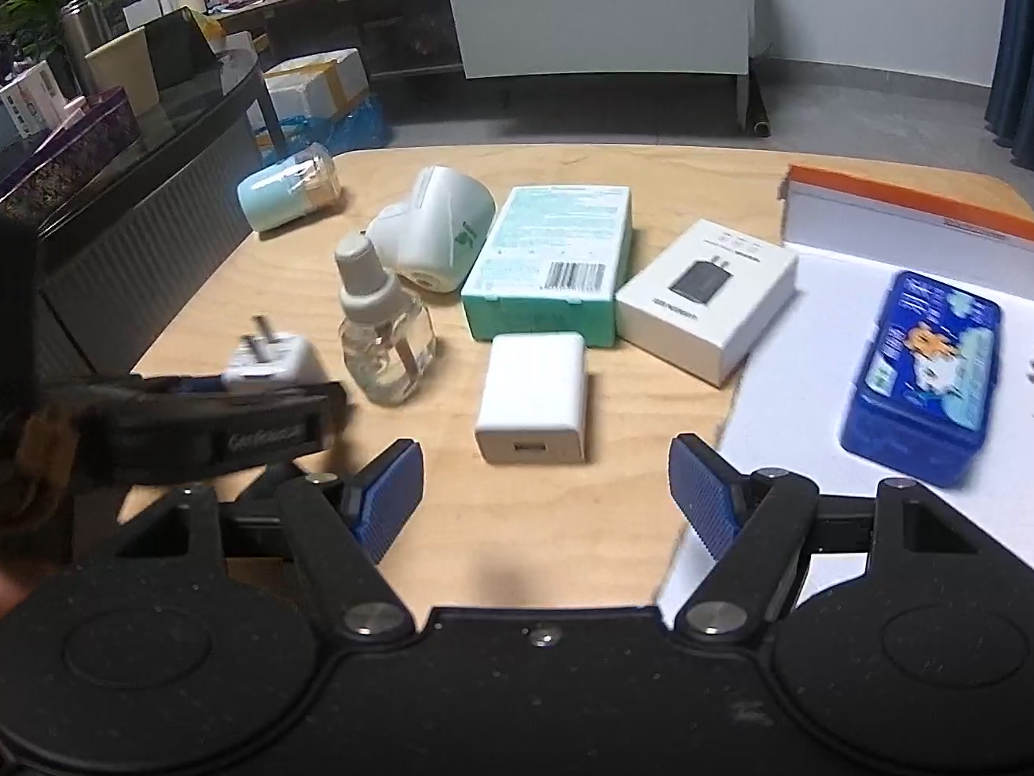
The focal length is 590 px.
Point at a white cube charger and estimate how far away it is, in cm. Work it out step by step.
Position in the image: (534, 398)
Edge pixels: (532, 334), (532, 464)
Size in the image = 464 - 334 = 130 px
Real size ~ 5.3 cm
Distance from the camera = focal length * real size / size in the image = 590 * 5.3 / 130 = 24.1 cm
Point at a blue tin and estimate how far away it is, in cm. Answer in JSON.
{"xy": [923, 378], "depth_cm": 18.8}
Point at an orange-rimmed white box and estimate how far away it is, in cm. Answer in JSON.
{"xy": [935, 221], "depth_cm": 25.7}
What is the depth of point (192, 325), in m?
0.335
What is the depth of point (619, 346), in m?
0.273
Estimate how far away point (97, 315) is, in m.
0.493
